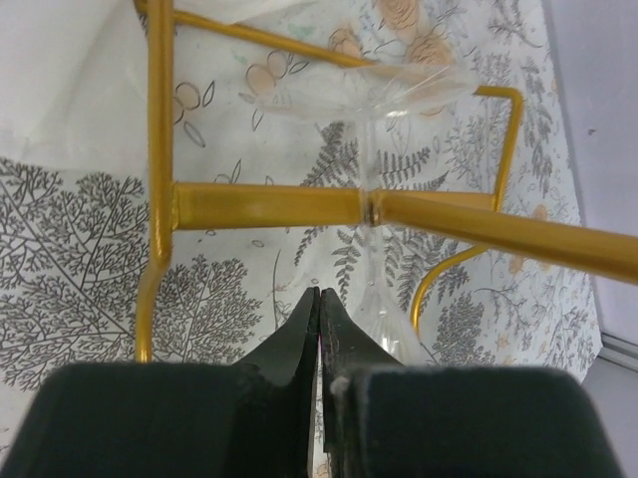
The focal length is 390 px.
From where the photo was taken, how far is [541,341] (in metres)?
0.37

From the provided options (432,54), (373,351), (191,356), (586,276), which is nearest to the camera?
(373,351)

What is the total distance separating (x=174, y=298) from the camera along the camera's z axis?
0.15 meters

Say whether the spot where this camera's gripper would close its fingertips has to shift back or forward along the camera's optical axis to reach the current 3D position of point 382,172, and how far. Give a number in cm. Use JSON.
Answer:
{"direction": "forward", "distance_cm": 4.7}

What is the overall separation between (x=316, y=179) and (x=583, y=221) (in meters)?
0.35

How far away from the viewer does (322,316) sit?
112 mm

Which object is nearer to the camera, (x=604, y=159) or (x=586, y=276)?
(x=604, y=159)

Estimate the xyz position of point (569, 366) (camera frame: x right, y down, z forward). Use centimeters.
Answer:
(28.3, 14.1, 44.1)

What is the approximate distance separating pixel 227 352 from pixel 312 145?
3.76 inches

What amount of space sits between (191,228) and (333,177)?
0.09m

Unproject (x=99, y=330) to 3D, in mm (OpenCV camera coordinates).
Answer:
(-77, 30, 134)

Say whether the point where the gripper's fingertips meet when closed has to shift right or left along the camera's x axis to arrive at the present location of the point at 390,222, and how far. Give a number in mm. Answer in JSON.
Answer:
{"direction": "right", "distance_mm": 23}

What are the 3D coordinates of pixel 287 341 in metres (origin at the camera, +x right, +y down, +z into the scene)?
(-0.008, 0.023, 0.092)

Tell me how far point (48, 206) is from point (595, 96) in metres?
0.38

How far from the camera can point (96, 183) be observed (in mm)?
123

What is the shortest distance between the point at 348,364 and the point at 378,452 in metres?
0.05

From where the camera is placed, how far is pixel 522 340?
0.35 metres

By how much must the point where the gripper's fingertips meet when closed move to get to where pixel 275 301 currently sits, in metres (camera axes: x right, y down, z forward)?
(-0.020, 0.007, 0.026)

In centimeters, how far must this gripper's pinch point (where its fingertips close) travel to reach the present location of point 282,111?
7.3

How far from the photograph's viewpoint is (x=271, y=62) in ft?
0.49

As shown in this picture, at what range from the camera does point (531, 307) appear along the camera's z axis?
13.46 inches

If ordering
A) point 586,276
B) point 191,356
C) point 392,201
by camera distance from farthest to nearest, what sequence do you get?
point 586,276 → point 191,356 → point 392,201

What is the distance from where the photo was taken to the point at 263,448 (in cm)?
3.8

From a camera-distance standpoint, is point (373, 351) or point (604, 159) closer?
point (373, 351)

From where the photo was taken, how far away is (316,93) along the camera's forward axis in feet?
0.54

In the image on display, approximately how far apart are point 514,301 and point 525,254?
25.0 cm

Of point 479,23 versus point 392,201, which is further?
point 479,23
